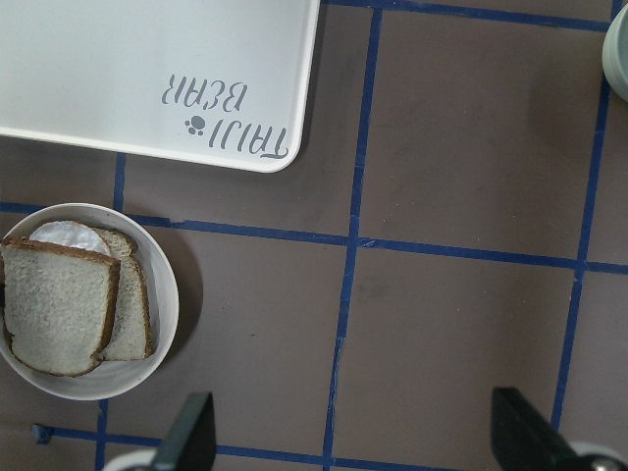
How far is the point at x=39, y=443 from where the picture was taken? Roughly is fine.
49 centimeters or so.
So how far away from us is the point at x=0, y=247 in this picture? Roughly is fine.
44 centimeters, roughly.
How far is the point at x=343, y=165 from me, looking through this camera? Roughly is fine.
Depth: 47 centimeters.
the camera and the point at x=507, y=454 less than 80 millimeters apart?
No
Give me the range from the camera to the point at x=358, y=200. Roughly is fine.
Maybe 47 centimeters.
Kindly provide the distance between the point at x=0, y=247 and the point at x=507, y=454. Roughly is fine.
It's about 47 centimeters.
